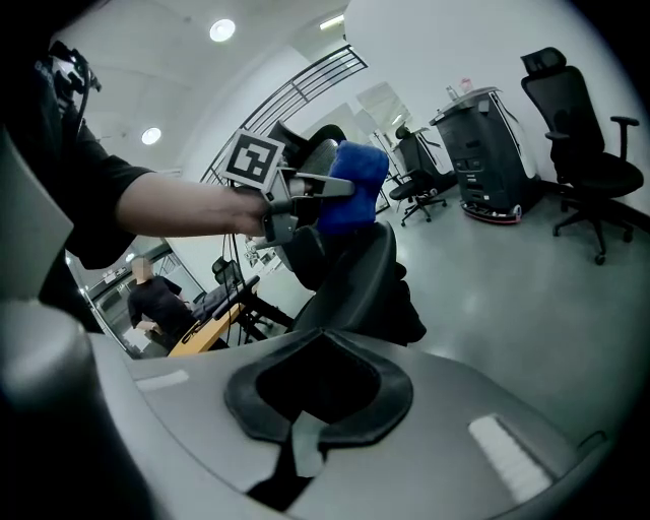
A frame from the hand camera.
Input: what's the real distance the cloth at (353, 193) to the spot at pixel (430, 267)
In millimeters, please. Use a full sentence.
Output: From the cloth at (353, 193) to the spot at pixel (430, 267) it is 1176 millimetres.
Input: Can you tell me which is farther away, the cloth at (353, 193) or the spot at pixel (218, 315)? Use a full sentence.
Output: Comparing the cloth at (353, 193) with the spot at pixel (218, 315), the object at greater depth is the spot at pixel (218, 315).
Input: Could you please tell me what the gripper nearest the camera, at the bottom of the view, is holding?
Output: It doesn't appear to be holding anything.
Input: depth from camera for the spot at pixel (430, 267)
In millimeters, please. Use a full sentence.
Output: The camera's distance to the spot at pixel (430, 267) comes out to 1082 millimetres.
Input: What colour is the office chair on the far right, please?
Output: The office chair on the far right is black.
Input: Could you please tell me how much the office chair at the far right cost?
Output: I'm sorry, but the photo doesn't show what that chair cost.
